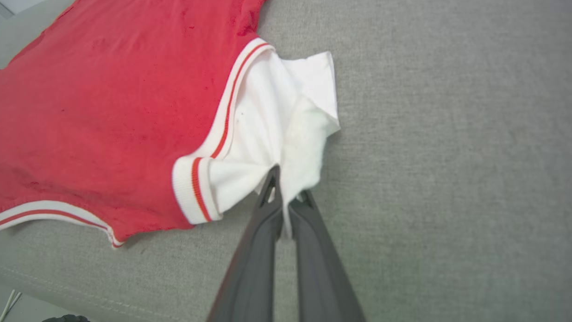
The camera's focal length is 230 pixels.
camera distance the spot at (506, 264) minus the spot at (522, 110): -0.022 m.
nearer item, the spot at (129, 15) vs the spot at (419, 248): The spot at (419, 248).
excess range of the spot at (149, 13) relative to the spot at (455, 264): 0.119 m.
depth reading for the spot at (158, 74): 0.189 m.
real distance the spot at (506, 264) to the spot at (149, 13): 0.349 m.
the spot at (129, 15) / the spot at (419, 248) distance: 0.338 m.
